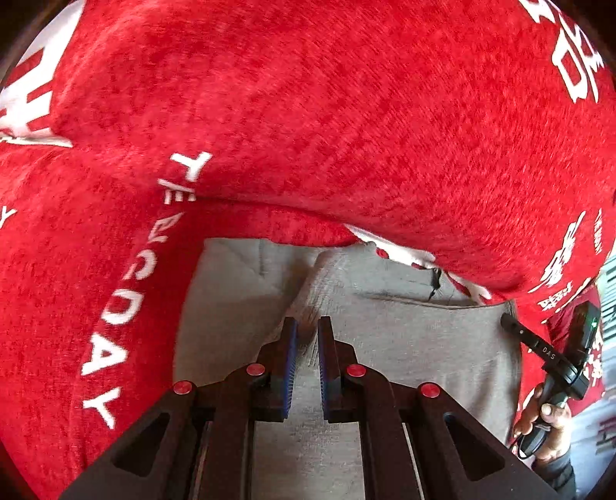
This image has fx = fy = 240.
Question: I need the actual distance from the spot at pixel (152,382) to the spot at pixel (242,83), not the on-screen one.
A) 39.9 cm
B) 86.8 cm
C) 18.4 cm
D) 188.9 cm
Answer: C

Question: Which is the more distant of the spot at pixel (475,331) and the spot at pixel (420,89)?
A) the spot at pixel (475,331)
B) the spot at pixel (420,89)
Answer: A

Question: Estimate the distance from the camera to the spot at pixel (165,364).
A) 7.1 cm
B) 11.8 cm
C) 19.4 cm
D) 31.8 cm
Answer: B

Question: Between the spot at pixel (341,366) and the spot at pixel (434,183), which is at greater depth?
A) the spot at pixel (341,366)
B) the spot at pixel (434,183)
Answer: B

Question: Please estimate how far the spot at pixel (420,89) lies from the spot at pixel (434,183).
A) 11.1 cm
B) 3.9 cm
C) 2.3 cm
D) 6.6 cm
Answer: D

